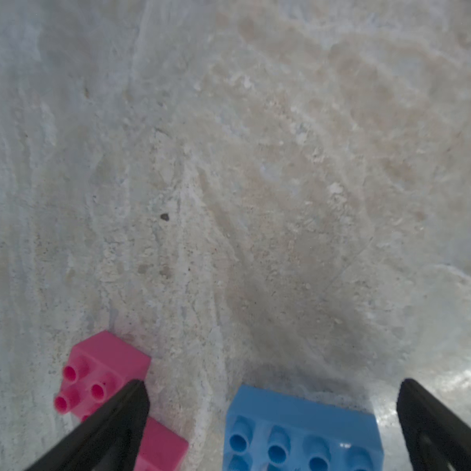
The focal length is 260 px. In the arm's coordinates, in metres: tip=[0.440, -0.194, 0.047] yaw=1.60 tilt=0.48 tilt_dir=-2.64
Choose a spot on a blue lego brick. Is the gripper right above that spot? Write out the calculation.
Blue lego brick: pixel (285, 432)
Where the gripper would land: (288, 350)
Gap right in the image ≈ 0.001 m
Gap up in the image ≈ -0.024 m
Image right, in the arm's axes = (cos(yaw), sin(yaw)) = (cos(1.60), sin(1.60)) = (-0.029, 1.000)
Image up, in the arm's axes = (-sin(yaw), cos(yaw)) = (-1.000, -0.029)
Move = gap right * image right + gap up * image up = 0.001 * (-0.029, 1.000) + (-0.024) * (-1.000, -0.029) = (0.024, 0.002) m
Target = tip + move = (0.440, -0.194) + (0.024, 0.002) = (0.464, -0.192) m
Length of the move = sqrt(0.024^2 + 0.002^2) = 0.024 m
Lined up (within 0.02 m)? 0.024 >= 0.02, so no
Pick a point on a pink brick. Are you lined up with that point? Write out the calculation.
Pink brick: pixel (104, 362)
Where the gripper would land: (288, 350)
Gap right in the image ≈ -0.087 m
Gap up in the image ≈ -0.005 m
Image right, in the arm's axes = (cos(yaw), sin(yaw)) = (cos(1.60), sin(1.60)) = (-0.029, 1.000)
Image up, in the arm's axes = (-sin(yaw), cos(yaw)) = (-1.000, -0.029)
Move = gap right * image right + gap up * image up = -0.087 * (-0.029, 1.000) + (-0.005) * (-1.000, -0.029) = (0.008, -0.087) m
Target = tip + move = (0.440, -0.194) + (0.008, -0.087) = (0.448, -0.281) m
Length of the move = sqrt(0.008^2 + (-0.087)^2) = 0.087 m
Lined up (within 0.02 m)? 0.087 >= 0.02, so no
